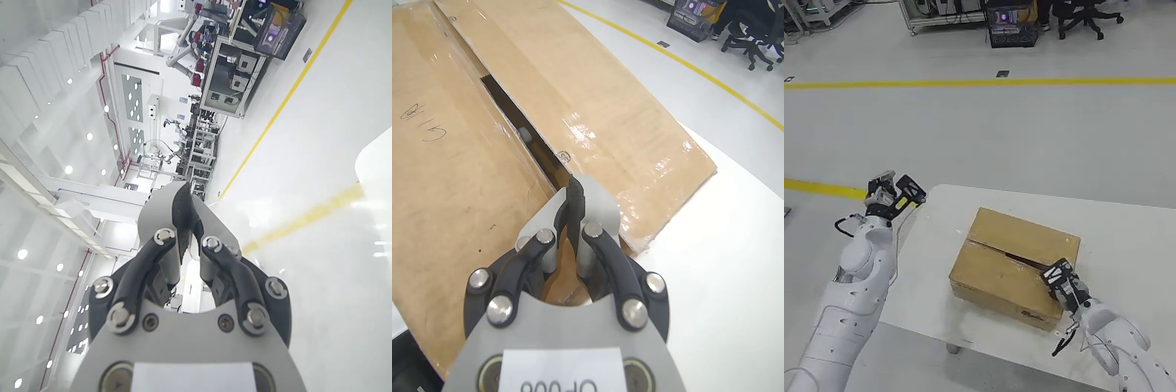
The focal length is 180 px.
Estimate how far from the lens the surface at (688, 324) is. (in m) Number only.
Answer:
0.25
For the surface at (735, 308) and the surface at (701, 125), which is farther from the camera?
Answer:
surface at (701, 125)
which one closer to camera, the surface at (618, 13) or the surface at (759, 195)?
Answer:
surface at (759, 195)
